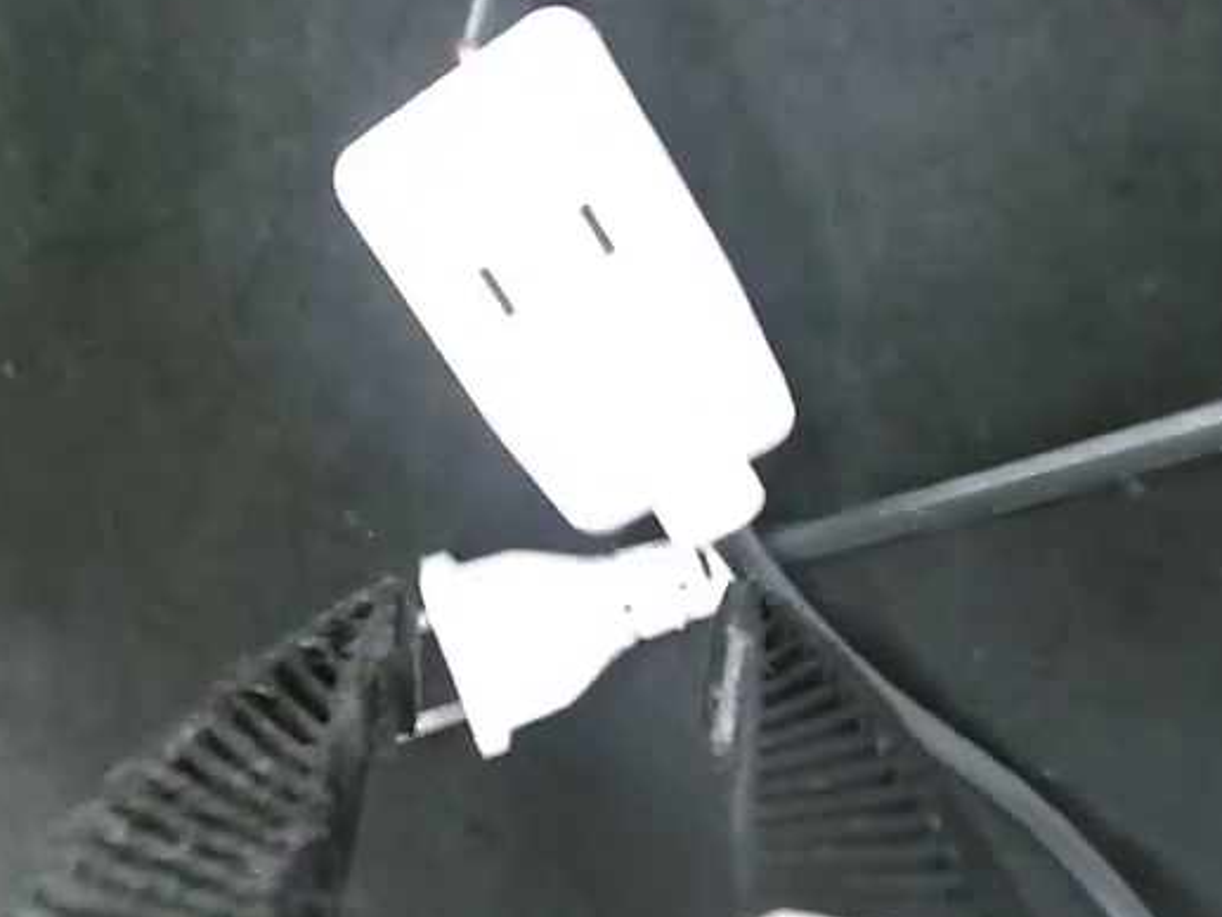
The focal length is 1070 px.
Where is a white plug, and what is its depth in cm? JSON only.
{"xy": [530, 622], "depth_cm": 12.8}
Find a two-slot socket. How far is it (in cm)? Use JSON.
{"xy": [587, 213], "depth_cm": 11.5}
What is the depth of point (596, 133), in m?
0.112
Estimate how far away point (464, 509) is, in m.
0.142
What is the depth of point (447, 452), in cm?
14.0
